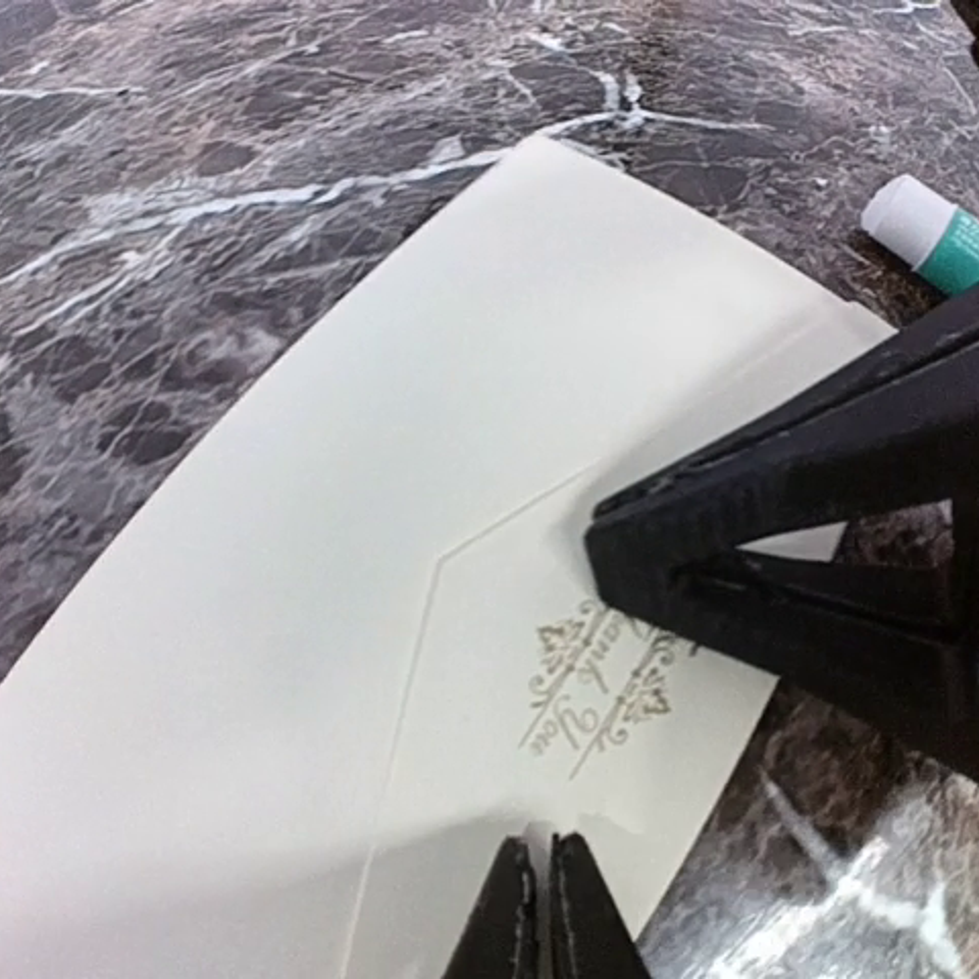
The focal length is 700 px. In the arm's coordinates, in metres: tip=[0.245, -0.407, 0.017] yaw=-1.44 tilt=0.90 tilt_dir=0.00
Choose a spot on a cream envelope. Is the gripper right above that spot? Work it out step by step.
Cream envelope: at (337, 667)
Spot straight below the gripper: (538, 861)
Offset right in the picture ≈ -0.031 m
Offset up in the picture ≈ 0.029 m
Picture right, in the arm's axes = (cos(yaw), sin(yaw)) = (cos(-1.44), sin(-1.44)) = (0.130, -0.991)
Picture up, in the arm's axes = (-sin(yaw), cos(yaw)) = (0.991, 0.130)
Move = offset right × picture right + offset up × picture up = -0.031 × (0.130, -0.991) + 0.029 × (0.991, 0.130) = (0.025, 0.034) m
Goal = tip + move = (0.245, -0.407) + (0.025, 0.034) = (0.270, -0.373) m
Distance to move = √(0.025² + 0.034²) = 0.042 m
Lined up (within 0.02 m)? 0.042 ≥ 0.02, so no
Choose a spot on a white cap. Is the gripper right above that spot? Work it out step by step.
White cap: at (904, 215)
Spot straight below the gripper: (538, 861)
Offset right in the picture ≈ 0.098 m
Offset up in the picture ≈ 0.140 m
Picture right, in the arm's axes = (cos(yaw), sin(yaw)) = (cos(-1.44), sin(-1.44)) = (0.130, -0.991)
Picture up, in the arm's axes = (-sin(yaw), cos(yaw)) = (0.991, 0.130)
Move = offset right × picture right + offset up × picture up = 0.098 × (0.130, -0.991) + 0.140 × (0.991, 0.130) = (0.151, -0.079) m
Goal = tip + move = (0.245, -0.407) + (0.151, -0.079) = (0.396, -0.486) m
Distance to move = √(0.151² + (-0.079)²) = 0.170 m
Lined up (within 0.02 m)? 0.170 ≥ 0.02, so no
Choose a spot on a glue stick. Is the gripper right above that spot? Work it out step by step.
Glue stick: at (941, 239)
Spot straight below the gripper: (538, 861)
Offset right in the picture ≈ 0.105 m
Offset up in the picture ≈ 0.131 m
Picture right, in the arm's axes = (cos(yaw), sin(yaw)) = (cos(-1.44), sin(-1.44)) = (0.130, -0.991)
Picture up, in the arm's axes = (-sin(yaw), cos(yaw)) = (0.991, 0.130)
Move = offset right × picture right + offset up × picture up = 0.105 × (0.130, -0.991) + 0.131 × (0.991, 0.130) = (0.143, -0.087) m
Goal = tip + move = (0.245, -0.407) + (0.143, -0.087) = (0.388, -0.494) m
Distance to move = √(0.143² + (-0.087)²) = 0.167 m
Lined up (within 0.02 m)? 0.167 ≥ 0.02, so no
